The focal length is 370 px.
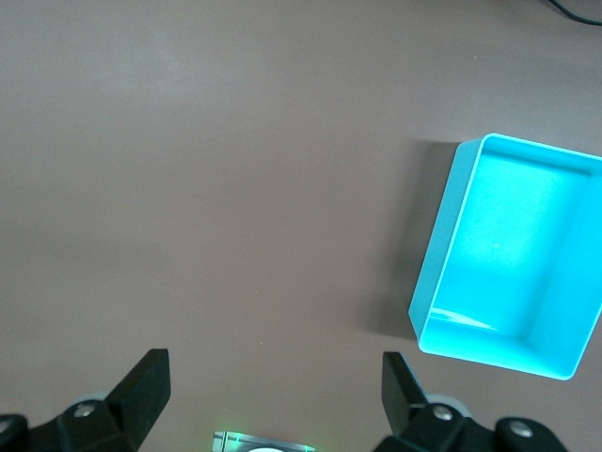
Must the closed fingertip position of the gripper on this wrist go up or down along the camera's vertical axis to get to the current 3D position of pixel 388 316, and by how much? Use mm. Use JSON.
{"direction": "down", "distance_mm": 95}

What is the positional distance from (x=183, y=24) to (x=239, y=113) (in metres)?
0.152

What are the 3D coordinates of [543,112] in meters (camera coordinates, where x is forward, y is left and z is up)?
(0.558, -0.371, 0.178)

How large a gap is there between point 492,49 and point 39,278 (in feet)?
2.709

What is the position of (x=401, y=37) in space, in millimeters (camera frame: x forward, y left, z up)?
(539, -146, 284)

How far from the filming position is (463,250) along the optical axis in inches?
23.66

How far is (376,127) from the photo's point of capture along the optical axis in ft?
1.858

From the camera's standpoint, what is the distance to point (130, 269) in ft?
2.034

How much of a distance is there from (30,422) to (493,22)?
3.462 feet

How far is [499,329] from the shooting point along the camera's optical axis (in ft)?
2.052

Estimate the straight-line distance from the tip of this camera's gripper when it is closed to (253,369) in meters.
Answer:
0.536

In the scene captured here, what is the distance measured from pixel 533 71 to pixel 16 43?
785mm

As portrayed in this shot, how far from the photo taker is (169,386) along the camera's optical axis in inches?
6.08

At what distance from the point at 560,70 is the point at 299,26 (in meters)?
0.398

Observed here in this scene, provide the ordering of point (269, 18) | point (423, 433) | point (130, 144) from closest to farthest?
point (423, 433) < point (269, 18) < point (130, 144)

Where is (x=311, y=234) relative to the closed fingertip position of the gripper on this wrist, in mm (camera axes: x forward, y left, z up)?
(439, -25, 47)

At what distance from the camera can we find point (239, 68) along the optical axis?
1.809 feet

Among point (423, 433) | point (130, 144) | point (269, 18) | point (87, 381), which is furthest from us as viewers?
point (87, 381)

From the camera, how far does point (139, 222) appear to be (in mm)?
603

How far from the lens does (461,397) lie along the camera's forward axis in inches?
26.02

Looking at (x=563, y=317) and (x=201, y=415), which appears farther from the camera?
(x=201, y=415)

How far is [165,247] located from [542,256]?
62.9 centimetres

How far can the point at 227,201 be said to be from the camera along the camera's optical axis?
0.594 metres

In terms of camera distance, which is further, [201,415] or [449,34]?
[201,415]

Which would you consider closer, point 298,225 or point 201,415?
point 298,225

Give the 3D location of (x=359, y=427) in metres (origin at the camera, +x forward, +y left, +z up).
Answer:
(0.677, -0.106, -0.373)

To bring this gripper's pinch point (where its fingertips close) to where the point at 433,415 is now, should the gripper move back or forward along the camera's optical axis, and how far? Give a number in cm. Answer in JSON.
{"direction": "back", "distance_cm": 6.1}
